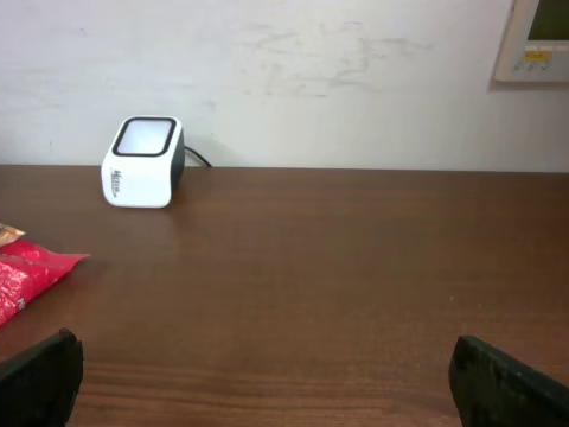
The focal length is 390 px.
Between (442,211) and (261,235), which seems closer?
(261,235)

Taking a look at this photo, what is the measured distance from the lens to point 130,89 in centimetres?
56.8

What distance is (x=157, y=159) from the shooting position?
1.578 ft

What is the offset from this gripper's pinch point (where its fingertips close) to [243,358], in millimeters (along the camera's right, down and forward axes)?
(-27, 78, 203)

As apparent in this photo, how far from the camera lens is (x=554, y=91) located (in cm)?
59.2

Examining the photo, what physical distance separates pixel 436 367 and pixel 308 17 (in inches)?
18.05

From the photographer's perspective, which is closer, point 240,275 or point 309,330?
point 309,330

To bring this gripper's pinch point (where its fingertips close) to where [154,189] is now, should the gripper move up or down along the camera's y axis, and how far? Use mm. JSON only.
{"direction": "up", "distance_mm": 66}

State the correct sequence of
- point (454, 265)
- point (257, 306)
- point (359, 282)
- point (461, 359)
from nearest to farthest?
point (461, 359) → point (257, 306) → point (359, 282) → point (454, 265)

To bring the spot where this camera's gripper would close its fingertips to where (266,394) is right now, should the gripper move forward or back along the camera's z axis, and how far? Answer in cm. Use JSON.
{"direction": "forward", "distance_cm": 17.7}

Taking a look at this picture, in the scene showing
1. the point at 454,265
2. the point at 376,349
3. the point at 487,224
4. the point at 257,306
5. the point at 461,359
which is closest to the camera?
the point at 461,359

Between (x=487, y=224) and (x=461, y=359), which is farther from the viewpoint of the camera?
(x=487, y=224)

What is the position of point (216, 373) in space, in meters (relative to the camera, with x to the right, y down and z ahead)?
(-0.051, 0.119, 0.284)

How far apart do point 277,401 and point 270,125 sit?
16.93 inches

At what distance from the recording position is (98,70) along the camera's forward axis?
55.2cm

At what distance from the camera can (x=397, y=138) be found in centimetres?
62.1

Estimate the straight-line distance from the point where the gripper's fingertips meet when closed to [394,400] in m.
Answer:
0.219

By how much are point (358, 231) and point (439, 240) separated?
0.304 feet

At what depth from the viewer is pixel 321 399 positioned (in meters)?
0.271

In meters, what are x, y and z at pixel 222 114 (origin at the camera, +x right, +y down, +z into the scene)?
(-0.097, -0.153, 0.592)

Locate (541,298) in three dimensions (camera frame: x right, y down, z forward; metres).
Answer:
(0.243, 0.080, 0.375)

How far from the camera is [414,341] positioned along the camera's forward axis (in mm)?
321

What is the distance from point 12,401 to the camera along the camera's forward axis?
0.067 metres

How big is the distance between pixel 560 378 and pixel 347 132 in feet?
1.370

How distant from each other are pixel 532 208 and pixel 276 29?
16.88 inches

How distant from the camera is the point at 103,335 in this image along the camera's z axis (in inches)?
12.23

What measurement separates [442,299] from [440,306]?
0.011 m
